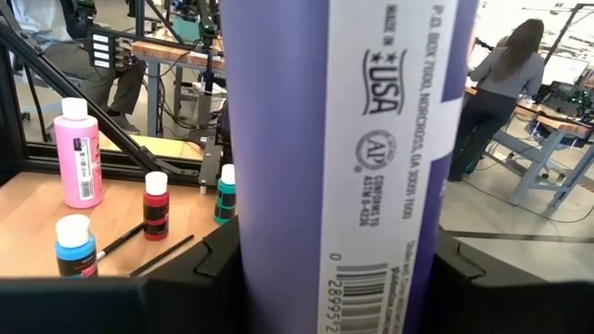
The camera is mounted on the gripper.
<question>If I'm looking through this camera, how far away is the surface at x=55, y=73 in m?</question>
<answer>The camera depth at the surface at x=55, y=73 is 0.44 meters.</answer>
<question>Estimate depth: the surface at x=153, y=109. [m]</question>
<answer>The surface at x=153, y=109 is at a depth of 1.72 meters.</answer>
<question>distance camera the surface at x=461, y=188
[m]</question>
<answer>Measured from the camera, the surface at x=461, y=188 is 2.94 meters away.</answer>
<question>Check whether the surface at x=522, y=222 lies at a greater depth than the surface at x=196, y=157.</question>
<answer>Yes</answer>
<question>Could you work out the distance between the surface at x=458, y=204 and the surface at x=461, y=188 in m?</question>
<answer>The distance separating the surface at x=458, y=204 and the surface at x=461, y=188 is roughly 0.37 meters.</answer>
<question>Say how far the surface at x=522, y=222 is from the surface at x=196, y=157. [m]</question>
<answer>From the surface at x=522, y=222 to the surface at x=196, y=157 it is 2.96 meters.</answer>
<question>Who's farther from the camera here, the surface at x=458, y=204 or the surface at x=473, y=252?</question>
<answer>Comparing how far the surface at x=458, y=204 and the surface at x=473, y=252 are from the camera, the farther is the surface at x=458, y=204.</answer>
